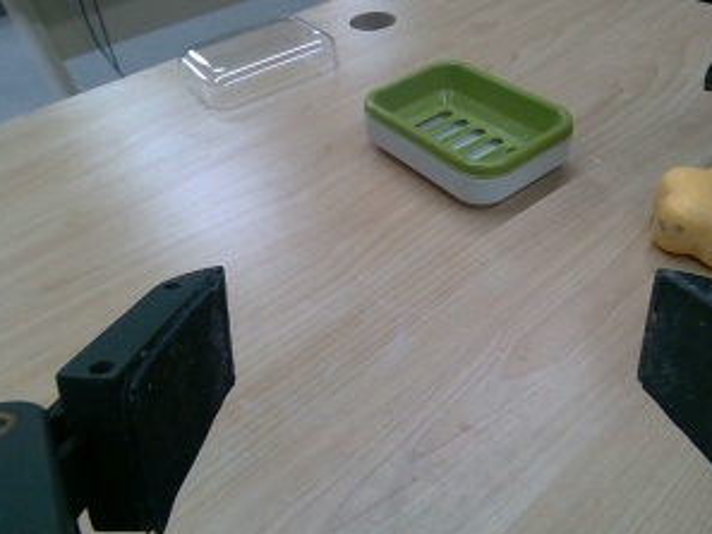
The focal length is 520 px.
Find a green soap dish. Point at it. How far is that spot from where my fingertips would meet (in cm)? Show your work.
Where the fingertips would meet: pixel (430, 296), depth ≈ 11.2 cm
Green soap dish: pixel (473, 130), depth ≈ 38.1 cm
Forward = object depth − fingertip depth = 38.1 − 11.2 = 26.9 cm
Right of the fingertips ≈ 5.6 cm
Down from the fingertips ≈ -11.7 cm
Straight-line distance = √(forward² + right² + down²) = √(26.9² + 5.6² + (-11.7)²) = 29.9 cm
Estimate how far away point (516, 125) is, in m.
0.371
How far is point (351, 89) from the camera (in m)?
0.449
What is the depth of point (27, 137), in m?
0.444
